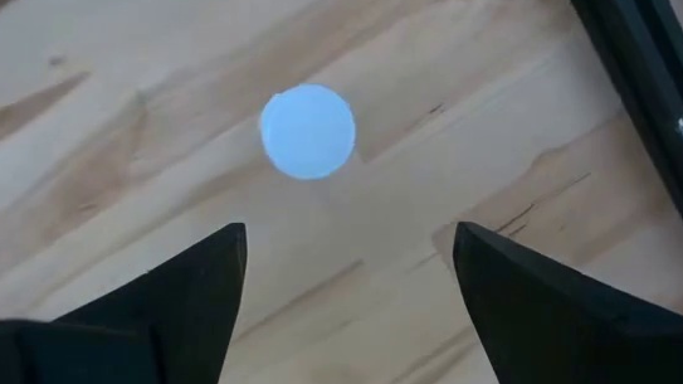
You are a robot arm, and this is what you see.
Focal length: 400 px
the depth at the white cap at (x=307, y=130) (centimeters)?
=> 11.3 cm
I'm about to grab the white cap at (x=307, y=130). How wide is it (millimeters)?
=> 26 mm
